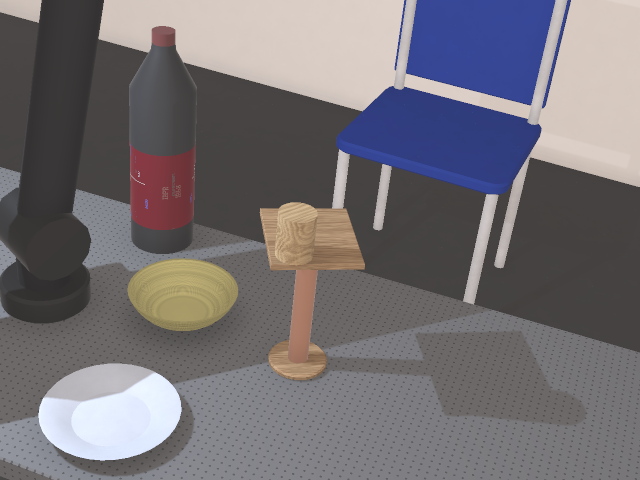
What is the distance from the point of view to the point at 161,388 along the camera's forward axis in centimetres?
108.7

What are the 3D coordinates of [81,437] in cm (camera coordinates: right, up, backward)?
(-25.6, -21.2, -102.6)

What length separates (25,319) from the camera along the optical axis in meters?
1.18

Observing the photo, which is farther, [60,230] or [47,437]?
[60,230]

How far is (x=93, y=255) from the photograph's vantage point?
132.0cm

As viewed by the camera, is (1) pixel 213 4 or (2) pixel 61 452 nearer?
(2) pixel 61 452

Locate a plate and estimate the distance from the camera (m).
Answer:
(110, 411), 1.063 m

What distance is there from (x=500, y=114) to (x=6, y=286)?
65.79 inches

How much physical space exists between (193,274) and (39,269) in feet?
0.68

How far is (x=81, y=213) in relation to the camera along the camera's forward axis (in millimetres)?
1408

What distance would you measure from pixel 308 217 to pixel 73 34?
0.33 m

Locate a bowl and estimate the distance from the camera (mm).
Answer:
(182, 293), 1258 mm

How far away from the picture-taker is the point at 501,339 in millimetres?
1248

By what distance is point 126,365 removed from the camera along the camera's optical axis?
1.11 metres

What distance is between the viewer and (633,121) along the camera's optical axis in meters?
3.18

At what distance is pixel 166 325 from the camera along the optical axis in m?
1.16

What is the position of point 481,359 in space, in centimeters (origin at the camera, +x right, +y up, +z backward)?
(20.4, -15.1, -120.9)

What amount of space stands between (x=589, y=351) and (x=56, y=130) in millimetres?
721

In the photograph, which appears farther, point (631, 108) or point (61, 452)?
point (631, 108)
